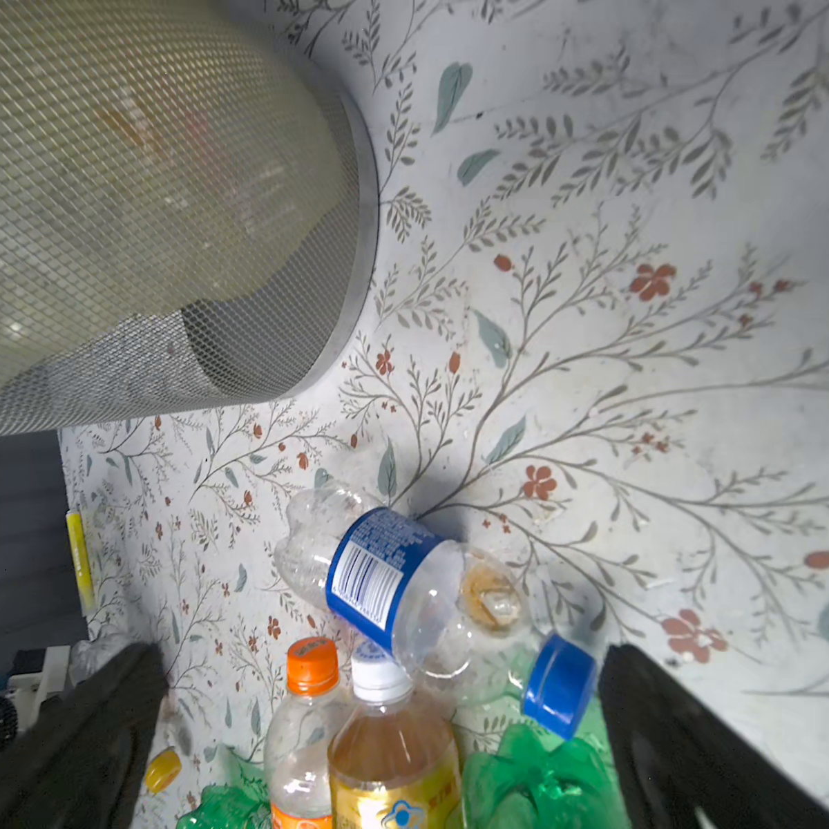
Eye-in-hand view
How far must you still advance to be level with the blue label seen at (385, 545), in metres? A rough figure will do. 0.10 m
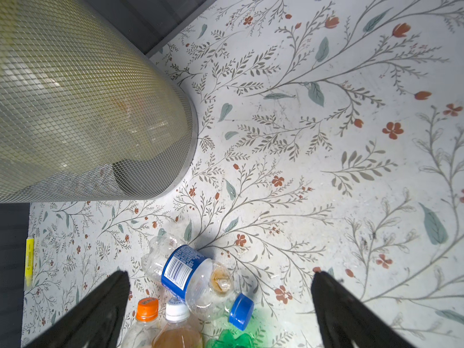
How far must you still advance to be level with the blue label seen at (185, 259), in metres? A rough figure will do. 0.11 m
